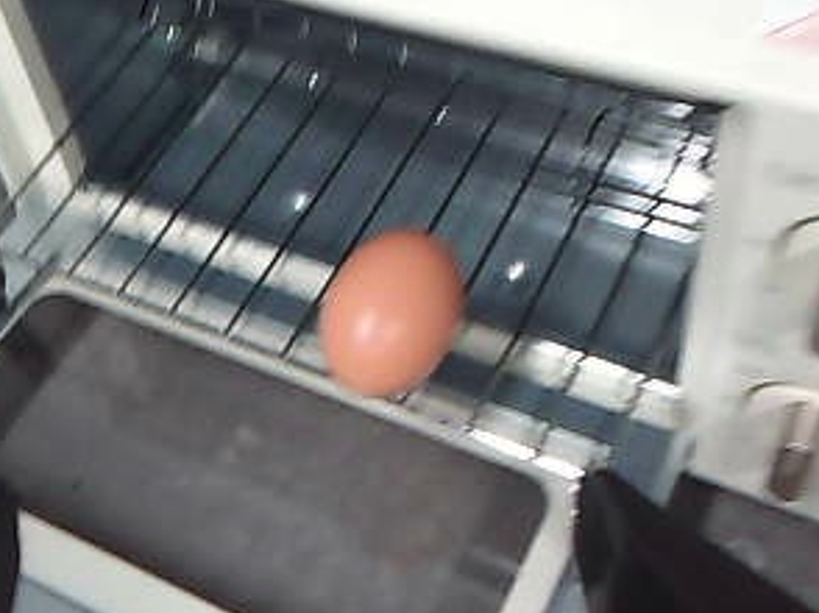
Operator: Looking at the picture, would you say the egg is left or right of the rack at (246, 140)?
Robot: right
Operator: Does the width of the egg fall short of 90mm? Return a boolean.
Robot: true
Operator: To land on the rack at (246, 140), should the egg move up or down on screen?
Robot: up
